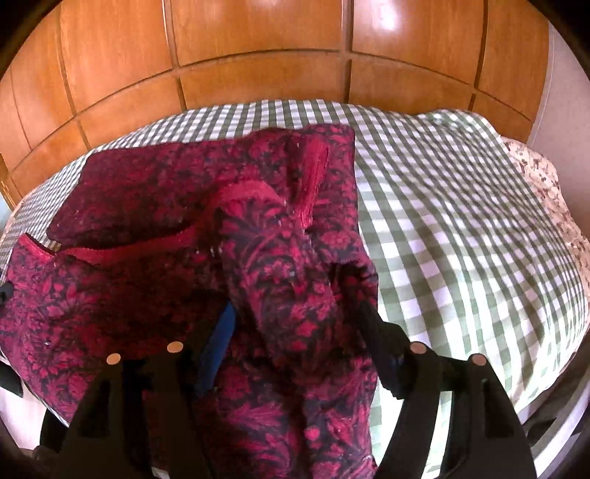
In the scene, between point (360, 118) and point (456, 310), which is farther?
point (360, 118)

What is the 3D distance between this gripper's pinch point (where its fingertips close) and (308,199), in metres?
0.083

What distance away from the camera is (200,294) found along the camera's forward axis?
5.30 inches

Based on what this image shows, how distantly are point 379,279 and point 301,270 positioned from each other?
0.095 meters

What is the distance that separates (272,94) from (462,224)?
1.591ft

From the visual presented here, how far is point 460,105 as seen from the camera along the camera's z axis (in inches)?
16.54

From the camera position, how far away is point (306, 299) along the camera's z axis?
0.363 ft

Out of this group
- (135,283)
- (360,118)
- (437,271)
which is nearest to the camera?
(135,283)

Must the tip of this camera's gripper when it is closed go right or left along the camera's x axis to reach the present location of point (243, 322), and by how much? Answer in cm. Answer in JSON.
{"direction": "left", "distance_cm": 2.7}

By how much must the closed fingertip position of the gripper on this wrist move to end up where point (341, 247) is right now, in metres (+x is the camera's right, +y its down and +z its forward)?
(0.032, -0.037, 0.020)

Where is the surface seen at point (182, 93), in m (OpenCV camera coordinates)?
(-0.276, -0.390, 0.424)

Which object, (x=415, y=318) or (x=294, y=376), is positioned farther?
(x=415, y=318)

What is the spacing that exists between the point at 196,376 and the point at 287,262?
2.79 inches

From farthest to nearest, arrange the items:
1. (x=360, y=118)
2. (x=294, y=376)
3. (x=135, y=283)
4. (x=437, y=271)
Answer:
(x=360, y=118), (x=437, y=271), (x=135, y=283), (x=294, y=376)

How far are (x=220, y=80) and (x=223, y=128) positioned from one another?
18.9cm

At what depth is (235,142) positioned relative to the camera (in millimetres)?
204

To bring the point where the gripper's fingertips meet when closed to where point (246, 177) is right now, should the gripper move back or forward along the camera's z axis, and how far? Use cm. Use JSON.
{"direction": "forward", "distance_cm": 5.3}

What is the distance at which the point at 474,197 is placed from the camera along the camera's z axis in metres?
0.269

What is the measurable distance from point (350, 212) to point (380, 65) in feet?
1.626

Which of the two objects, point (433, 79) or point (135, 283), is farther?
point (433, 79)

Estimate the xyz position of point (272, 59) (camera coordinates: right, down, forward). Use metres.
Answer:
(-0.043, -0.429, 0.383)

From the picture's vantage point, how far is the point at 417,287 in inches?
6.81

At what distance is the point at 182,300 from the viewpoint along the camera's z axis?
0.134 meters

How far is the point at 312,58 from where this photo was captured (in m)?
0.383

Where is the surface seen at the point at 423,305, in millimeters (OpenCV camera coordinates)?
(110, 48, 161)

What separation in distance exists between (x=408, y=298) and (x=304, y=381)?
4.65 inches

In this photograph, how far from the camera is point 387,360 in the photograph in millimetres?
71
